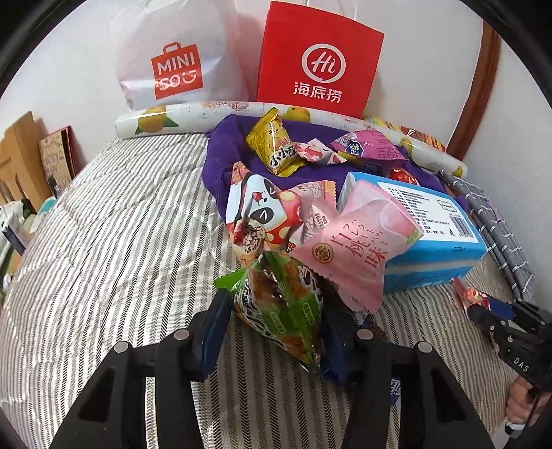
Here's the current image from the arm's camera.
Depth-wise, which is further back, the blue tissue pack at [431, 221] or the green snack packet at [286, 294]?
the blue tissue pack

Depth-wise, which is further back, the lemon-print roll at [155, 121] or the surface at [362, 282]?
the lemon-print roll at [155, 121]

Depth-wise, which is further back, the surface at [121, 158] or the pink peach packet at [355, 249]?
the surface at [121, 158]

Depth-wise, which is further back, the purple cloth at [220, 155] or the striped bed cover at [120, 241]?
the purple cloth

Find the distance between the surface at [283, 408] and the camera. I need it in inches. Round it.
4 in

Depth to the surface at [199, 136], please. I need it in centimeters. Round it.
32 cm

